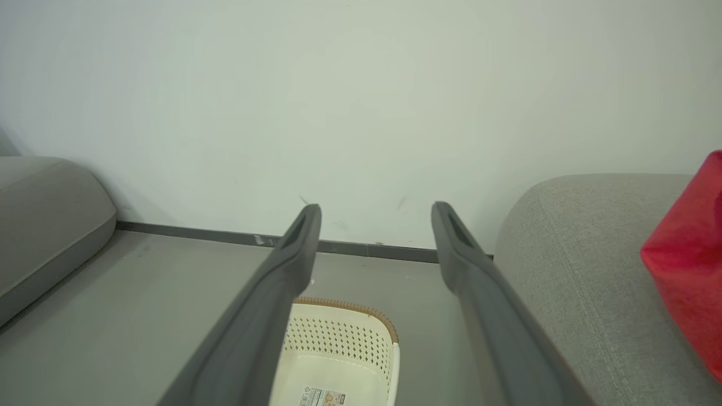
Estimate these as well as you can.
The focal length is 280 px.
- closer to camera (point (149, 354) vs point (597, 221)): point (597, 221)
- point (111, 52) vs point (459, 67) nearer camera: point (459, 67)
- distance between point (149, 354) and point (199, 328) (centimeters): 11
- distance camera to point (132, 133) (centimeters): 76
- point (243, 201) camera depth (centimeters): 78
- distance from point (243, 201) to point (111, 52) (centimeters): 46
